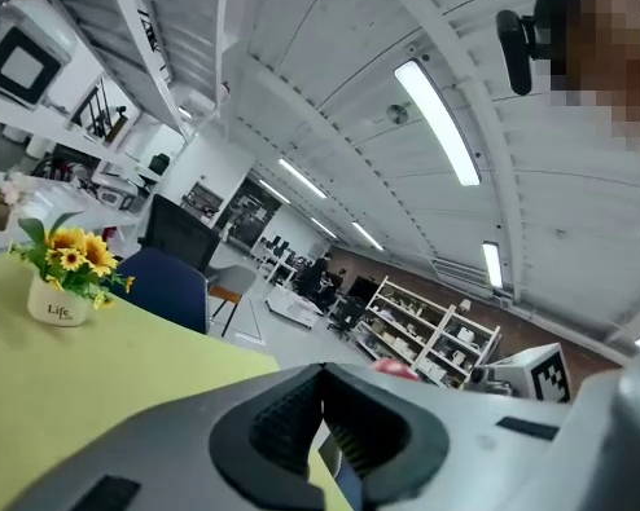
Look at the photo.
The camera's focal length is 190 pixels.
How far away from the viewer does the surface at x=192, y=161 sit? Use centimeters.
Approx. 413.8 cm
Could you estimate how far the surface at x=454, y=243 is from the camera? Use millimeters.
Approx. 3215 mm
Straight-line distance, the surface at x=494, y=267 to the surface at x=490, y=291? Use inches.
Approx. 52.0 in
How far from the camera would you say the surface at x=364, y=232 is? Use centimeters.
Approx. 451.1 cm
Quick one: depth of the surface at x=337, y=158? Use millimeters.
Approx. 3253 mm
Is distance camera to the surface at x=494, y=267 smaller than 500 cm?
Yes
